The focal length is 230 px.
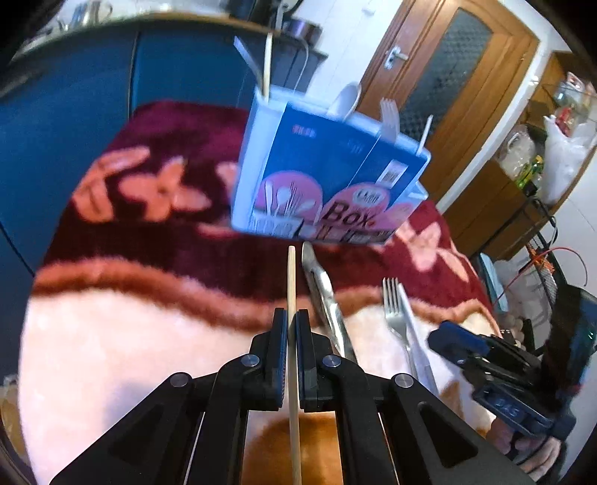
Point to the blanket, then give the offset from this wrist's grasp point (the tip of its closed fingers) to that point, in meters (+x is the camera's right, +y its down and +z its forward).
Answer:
[112,335], offset (-0.117, 0.017, -0.022)

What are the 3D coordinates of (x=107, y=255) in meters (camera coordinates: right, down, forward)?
(-0.144, 0.000, 0.135)

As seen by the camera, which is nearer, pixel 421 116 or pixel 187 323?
pixel 187 323

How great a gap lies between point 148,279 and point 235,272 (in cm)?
6.6

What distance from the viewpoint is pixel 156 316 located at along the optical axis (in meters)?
0.128

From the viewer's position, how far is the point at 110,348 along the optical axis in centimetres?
10.3

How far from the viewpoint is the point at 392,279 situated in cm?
21.2

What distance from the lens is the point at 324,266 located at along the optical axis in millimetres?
203

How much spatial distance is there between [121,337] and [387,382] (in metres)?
0.150

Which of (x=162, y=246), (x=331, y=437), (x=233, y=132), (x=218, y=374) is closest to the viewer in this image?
(x=218, y=374)

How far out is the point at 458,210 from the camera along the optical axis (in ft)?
3.748

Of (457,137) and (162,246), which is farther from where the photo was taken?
(457,137)

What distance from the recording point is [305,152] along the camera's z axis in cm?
14.2

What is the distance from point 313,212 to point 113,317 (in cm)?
17.2

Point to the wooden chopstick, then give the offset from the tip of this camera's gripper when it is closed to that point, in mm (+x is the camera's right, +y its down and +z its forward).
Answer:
(291, 283), offset (0, -18, 1)

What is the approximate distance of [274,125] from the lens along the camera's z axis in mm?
127

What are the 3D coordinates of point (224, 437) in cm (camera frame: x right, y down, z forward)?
(-1.7, 4.6, 4.3)

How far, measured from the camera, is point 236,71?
0.578 metres

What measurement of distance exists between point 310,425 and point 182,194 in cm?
22.8
